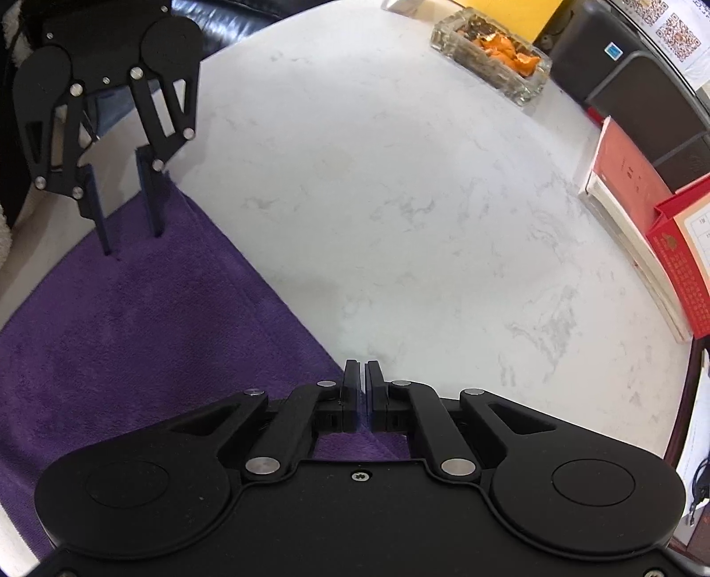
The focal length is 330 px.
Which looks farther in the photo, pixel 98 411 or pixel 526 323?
pixel 526 323

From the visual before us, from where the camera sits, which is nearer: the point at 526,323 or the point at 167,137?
the point at 167,137

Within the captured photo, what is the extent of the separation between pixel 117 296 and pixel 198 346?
71mm

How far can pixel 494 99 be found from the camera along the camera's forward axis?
0.291 meters

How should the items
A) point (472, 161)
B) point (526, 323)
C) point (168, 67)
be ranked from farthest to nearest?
point (472, 161) → point (526, 323) → point (168, 67)

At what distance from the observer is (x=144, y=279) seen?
0.614 ft

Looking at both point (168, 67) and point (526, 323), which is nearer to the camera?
point (168, 67)

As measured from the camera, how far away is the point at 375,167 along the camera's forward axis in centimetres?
23.9

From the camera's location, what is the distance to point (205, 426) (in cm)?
7.6

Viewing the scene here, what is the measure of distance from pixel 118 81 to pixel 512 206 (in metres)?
0.313

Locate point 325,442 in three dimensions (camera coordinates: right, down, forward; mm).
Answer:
(-19, 82, 169)

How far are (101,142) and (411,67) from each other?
30.5 cm

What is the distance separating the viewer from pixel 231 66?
24.3 cm

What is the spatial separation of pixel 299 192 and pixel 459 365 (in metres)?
0.162

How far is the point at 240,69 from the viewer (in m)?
0.244

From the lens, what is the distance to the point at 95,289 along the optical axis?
178 mm

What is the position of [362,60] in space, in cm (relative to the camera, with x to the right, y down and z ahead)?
(0.3, -23.0, 27.1)

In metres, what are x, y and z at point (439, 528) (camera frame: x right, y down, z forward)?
(0.012, 0.037, 0.041)

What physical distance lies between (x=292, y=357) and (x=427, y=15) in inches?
17.61

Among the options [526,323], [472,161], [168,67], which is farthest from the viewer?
[472,161]

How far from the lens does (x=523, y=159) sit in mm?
275

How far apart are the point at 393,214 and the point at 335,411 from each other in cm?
17.0

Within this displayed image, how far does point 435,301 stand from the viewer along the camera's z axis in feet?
0.729
